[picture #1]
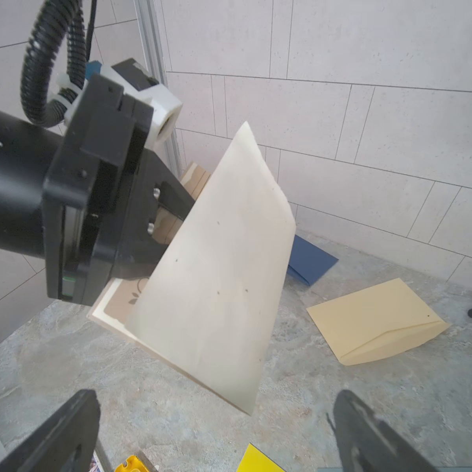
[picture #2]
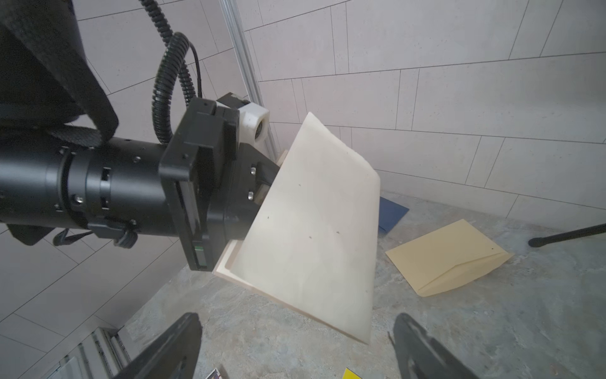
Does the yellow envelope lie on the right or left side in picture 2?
right

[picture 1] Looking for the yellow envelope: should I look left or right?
right

